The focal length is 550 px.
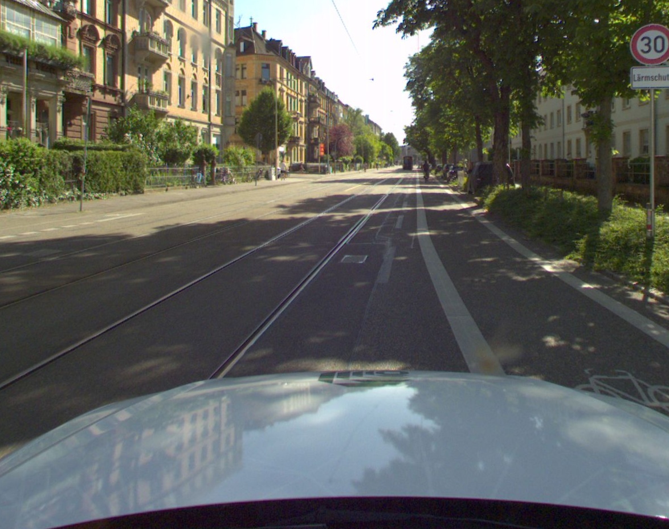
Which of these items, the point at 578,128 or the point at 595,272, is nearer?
the point at 595,272

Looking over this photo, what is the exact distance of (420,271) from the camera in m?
7.67

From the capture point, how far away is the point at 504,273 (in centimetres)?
744

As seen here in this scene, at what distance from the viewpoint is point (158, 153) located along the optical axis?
26881 mm

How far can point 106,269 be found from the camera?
8.17 m

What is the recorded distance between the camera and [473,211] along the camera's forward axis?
16778 mm

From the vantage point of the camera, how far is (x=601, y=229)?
28.8 feet

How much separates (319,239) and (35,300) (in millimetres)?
5372

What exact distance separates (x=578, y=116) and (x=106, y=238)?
4274 centimetres

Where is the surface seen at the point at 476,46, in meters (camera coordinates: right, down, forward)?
(5.46, -8.21, 19.94)

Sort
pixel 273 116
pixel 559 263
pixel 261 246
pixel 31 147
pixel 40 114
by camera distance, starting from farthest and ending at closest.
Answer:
1. pixel 273 116
2. pixel 40 114
3. pixel 31 147
4. pixel 261 246
5. pixel 559 263

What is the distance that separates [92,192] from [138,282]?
16.2 metres

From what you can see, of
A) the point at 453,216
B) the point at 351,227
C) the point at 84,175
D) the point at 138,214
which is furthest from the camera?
the point at 84,175

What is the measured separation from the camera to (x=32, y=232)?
12132 millimetres

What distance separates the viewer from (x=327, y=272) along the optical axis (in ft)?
25.4

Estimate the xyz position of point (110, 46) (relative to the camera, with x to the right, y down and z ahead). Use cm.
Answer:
(-1359, -1303, 3232)

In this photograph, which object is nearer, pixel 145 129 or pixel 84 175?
pixel 84 175

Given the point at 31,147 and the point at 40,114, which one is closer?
the point at 31,147

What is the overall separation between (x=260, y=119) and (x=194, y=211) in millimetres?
41265

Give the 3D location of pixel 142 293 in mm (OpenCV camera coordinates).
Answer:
(-2189, 287, 6608)

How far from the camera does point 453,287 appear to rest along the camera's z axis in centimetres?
671

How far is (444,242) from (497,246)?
3.15 feet

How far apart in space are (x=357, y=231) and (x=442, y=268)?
442 cm
